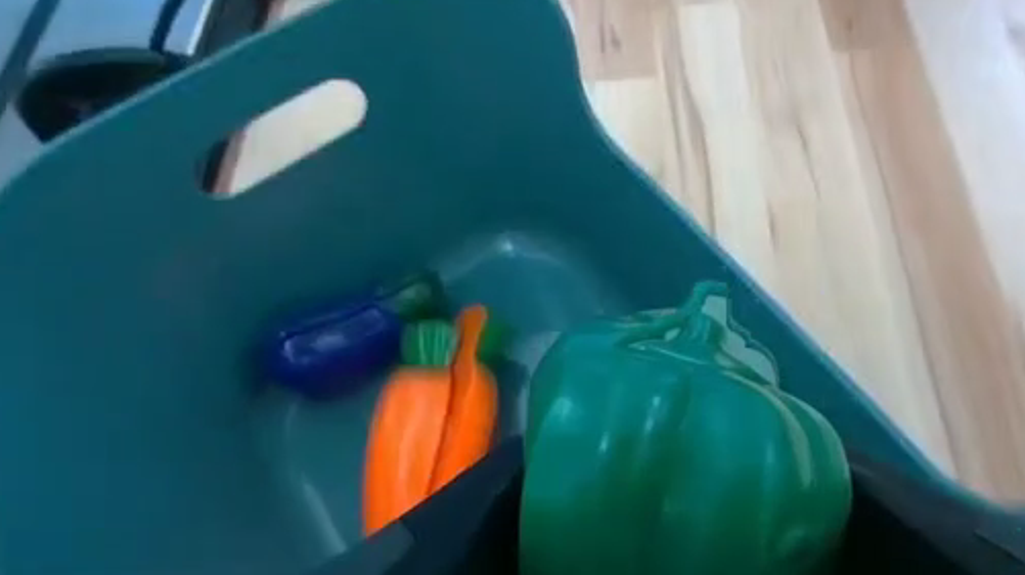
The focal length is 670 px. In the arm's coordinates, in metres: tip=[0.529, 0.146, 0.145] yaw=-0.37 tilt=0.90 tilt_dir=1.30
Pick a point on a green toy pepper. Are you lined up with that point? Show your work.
Green toy pepper: pixel (680, 506)
Spot straight below the gripper: (663, 462)
Gap right in the image ≈ 0.003 m
Gap up in the image ≈ -0.018 m
Image right, in the arm's axes = (cos(yaw), sin(yaw)) = (cos(-0.37), sin(-0.37)) = (0.932, -0.362)
Image up, in the arm's axes = (-sin(yaw), cos(yaw)) = (0.362, 0.932)
Move = gap right × image right + gap up × image up = 0.003 × (0.932, -0.362) + (-0.018) × (0.362, 0.932) = (-0.004, -0.018) m
Target = tip + move = (0.529, 0.146) + (-0.004, -0.018) = (0.525, 0.128) m
Length of the move = √((-0.004)² + (-0.018)²) = 0.018 m
Lined up (within 0.02 m)? 0.018 < 0.02, so yes
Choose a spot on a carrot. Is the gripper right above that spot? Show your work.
Carrot: pixel (428, 426)
Spot straight below the gripper: (663, 462)
Gap right in the image ≈ -0.083 m
Gap up in the image ≈ 0.055 m
Image right, in the arm's axes = (cos(yaw), sin(yaw)) = (cos(-0.37), sin(-0.37)) = (0.932, -0.362)
Image up, in the arm's axes = (-sin(yaw), cos(yaw)) = (0.362, 0.932)
Move = gap right × image right + gap up × image up = -0.083 × (0.932, -0.362) + 0.055 × (0.362, 0.932) = (-0.057, 0.081) m
Target = tip + move = (0.529, 0.146) + (-0.057, 0.081) = (0.472, 0.227) m
Length of the move = √((-0.057)² + 0.081²) = 0.099 m
Lined up (within 0.02 m)? 0.099 ≥ 0.02, so no
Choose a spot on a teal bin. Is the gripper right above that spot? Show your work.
Teal bin: pixel (125, 381)
Spot straight below the gripper: (663, 462)
Gap right in the image ≈ -0.165 m
Gap up in the image ≈ 0.055 m
Image right, in the arm's axes = (cos(yaw), sin(yaw)) = (cos(-0.37), sin(-0.37)) = (0.932, -0.362)
Image up, in the arm's axes = (-sin(yaw), cos(yaw)) = (0.362, 0.932)
Move = gap right × image right + gap up × image up = -0.165 × (0.932, -0.362) + 0.055 × (0.362, 0.932) = (-0.134, 0.111) m
Target = tip + move = (0.529, 0.146) + (-0.134, 0.111) = (0.395, 0.257) m
Length of the move = √((-0.134)² + 0.111²) = 0.174 m
Lined up (within 0.02 m)? 0.174 ≥ 0.02, so no
